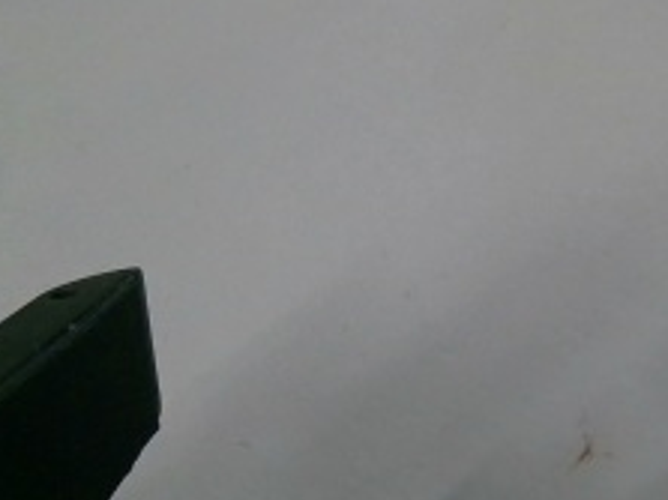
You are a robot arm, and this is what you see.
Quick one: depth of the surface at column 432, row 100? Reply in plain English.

The camera is separated from the surface at column 432, row 100 by 19.0 cm.

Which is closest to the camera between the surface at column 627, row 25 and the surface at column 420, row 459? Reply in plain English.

Comparing the surface at column 627, row 25 with the surface at column 420, row 459, the nearer to the camera is the surface at column 420, row 459.

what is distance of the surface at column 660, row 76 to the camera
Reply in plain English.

Looking through the camera, the surface at column 660, row 76 is about 17.3 cm away.

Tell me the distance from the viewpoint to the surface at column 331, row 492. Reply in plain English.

From the lens, the surface at column 331, row 492 is about 14.1 cm away.

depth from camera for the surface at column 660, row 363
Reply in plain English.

The surface at column 660, row 363 lies at roughly 13.5 cm from the camera.

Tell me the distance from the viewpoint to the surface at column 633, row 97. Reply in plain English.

The surface at column 633, row 97 is at a depth of 17.2 cm.

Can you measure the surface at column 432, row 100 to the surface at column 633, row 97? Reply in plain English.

The Euclidean distance from the surface at column 432, row 100 to the surface at column 633, row 97 measures 5.6 cm.

